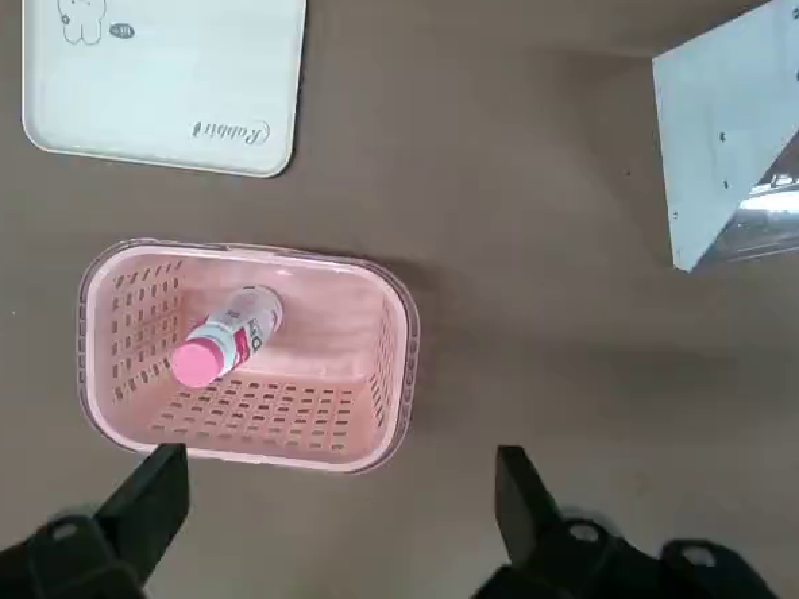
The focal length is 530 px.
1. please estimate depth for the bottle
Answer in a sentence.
I'd say 47.7cm.
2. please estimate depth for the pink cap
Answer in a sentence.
I'd say 42.6cm.
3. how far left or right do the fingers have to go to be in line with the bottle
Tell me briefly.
Probably 12.0cm left.
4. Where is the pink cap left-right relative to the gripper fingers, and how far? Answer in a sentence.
My estimate is 13.8cm left.
